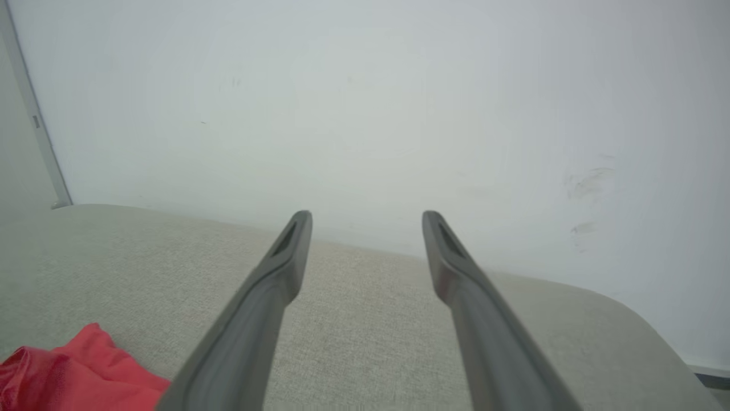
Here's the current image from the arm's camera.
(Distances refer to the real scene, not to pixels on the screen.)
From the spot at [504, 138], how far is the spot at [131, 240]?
68.6 cm
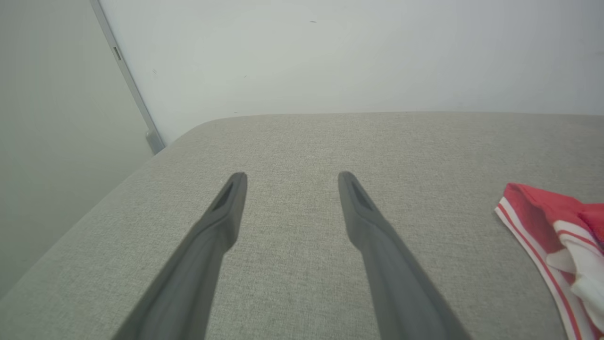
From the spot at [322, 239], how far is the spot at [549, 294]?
17.6 cm
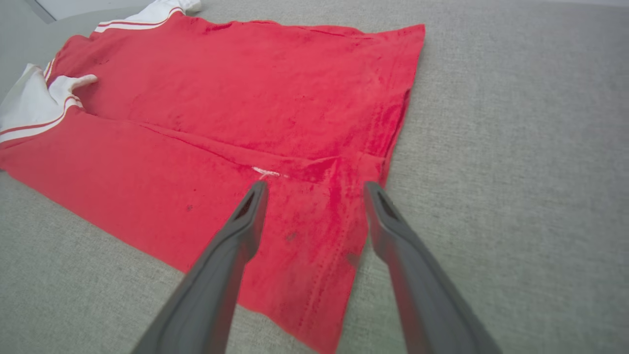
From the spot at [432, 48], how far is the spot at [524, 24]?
9.3 cm
